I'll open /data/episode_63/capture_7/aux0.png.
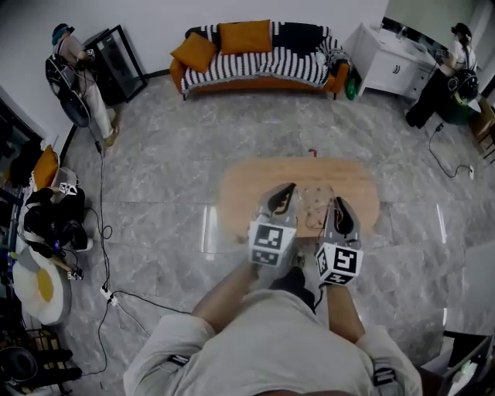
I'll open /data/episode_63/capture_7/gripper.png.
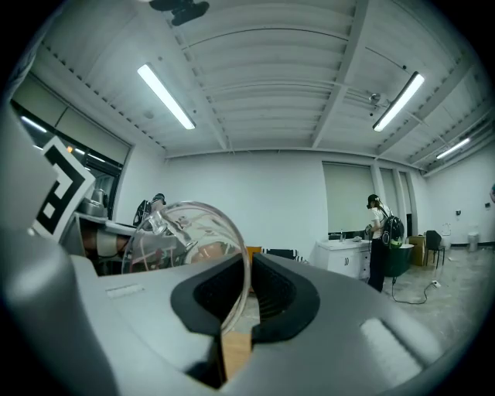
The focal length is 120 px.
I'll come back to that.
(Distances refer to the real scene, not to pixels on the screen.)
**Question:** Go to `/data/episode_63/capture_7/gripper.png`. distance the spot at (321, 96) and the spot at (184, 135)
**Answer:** 2.74 metres.

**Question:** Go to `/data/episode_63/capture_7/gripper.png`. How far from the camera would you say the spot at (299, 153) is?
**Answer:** 2.40 metres.

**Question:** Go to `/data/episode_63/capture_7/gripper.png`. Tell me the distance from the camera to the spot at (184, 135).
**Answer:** 2.29 metres.

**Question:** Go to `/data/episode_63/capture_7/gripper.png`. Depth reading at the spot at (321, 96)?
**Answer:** 1.21 metres.

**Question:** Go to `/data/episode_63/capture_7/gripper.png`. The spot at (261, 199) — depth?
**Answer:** 2.29 metres.

